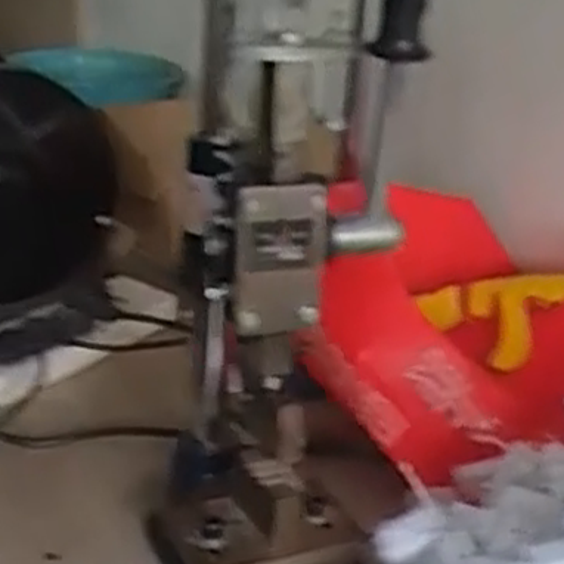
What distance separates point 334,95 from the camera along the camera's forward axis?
0.60 metres

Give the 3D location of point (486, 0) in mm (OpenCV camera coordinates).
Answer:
(206, -283, 1059)

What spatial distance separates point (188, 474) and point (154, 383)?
0.21 m

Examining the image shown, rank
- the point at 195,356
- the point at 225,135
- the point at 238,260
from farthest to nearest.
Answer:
1. the point at 195,356
2. the point at 225,135
3. the point at 238,260

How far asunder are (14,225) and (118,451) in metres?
0.35

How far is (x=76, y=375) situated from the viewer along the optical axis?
3.243ft

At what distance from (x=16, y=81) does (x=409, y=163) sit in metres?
0.48

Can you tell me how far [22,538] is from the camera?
756 millimetres

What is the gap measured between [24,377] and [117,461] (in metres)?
0.14

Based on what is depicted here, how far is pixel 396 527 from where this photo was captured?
23.48 inches

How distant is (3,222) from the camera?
109.9 centimetres

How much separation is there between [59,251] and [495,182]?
0.52m

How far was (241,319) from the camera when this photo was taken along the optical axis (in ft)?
2.02

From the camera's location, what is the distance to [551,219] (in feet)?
4.22

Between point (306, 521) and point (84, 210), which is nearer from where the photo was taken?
point (306, 521)

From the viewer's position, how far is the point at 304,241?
606 mm

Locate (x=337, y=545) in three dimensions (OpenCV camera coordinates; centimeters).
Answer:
(3.7, 17.6, 69.6)

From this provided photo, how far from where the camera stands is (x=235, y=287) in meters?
0.61

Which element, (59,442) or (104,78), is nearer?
(59,442)

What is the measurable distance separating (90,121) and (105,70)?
3.328ft

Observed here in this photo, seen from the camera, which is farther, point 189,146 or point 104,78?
point 104,78

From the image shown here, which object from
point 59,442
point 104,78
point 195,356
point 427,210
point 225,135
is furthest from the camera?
point 104,78

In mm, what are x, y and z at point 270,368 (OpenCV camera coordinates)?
(-7, 53, 646)
